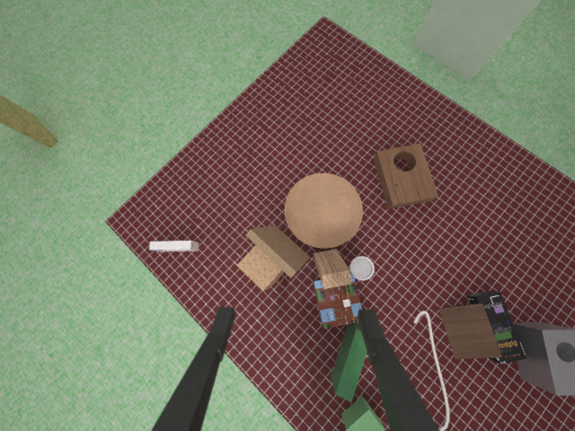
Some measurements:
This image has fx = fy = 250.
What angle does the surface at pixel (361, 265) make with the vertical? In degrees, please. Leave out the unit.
89
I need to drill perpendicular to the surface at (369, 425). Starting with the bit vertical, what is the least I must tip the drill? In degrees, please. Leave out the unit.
0
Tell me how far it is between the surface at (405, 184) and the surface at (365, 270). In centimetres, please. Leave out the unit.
20
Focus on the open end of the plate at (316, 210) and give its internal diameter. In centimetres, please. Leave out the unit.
17
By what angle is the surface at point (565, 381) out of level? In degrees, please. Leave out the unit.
0
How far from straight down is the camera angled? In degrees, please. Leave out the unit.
13
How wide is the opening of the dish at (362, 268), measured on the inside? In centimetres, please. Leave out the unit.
4
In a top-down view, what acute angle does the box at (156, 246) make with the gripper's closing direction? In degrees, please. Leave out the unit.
2
